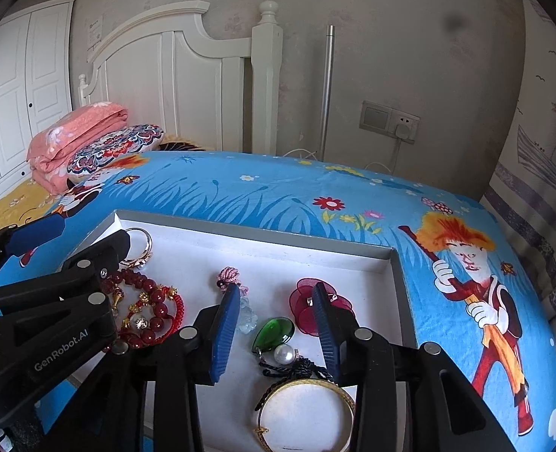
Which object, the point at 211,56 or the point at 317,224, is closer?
the point at 317,224

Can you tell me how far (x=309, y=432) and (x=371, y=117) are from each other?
0.710 metres

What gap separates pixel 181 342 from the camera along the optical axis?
0.222 feet

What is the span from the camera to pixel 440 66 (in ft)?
1.336

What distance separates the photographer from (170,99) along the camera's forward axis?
77.6 cm

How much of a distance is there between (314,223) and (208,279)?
132 mm

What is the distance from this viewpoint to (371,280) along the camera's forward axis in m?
0.186

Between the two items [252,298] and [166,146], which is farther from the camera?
[166,146]

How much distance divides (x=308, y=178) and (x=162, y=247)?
22.9 cm

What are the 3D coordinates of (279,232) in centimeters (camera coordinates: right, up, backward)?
(0.1, -0.5, -19.4)

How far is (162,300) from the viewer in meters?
0.155

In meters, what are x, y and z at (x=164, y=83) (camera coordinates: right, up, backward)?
(-0.465, 0.593, -0.743)

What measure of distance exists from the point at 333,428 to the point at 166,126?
1.073 meters

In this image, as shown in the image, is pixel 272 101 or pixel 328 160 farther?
pixel 328 160

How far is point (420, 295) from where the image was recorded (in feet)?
0.588

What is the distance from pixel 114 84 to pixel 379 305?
1.439 meters

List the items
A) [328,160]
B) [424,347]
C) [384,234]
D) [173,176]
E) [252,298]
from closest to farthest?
[424,347], [252,298], [384,234], [173,176], [328,160]

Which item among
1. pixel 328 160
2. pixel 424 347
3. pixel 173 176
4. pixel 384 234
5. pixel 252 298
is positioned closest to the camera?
pixel 424 347

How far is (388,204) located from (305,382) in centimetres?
26.4

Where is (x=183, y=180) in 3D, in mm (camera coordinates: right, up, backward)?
(-143, 70, -329)

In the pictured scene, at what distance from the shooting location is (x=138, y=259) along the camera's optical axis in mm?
181

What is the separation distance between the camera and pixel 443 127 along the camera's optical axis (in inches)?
19.77

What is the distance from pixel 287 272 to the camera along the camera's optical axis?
0.192 metres
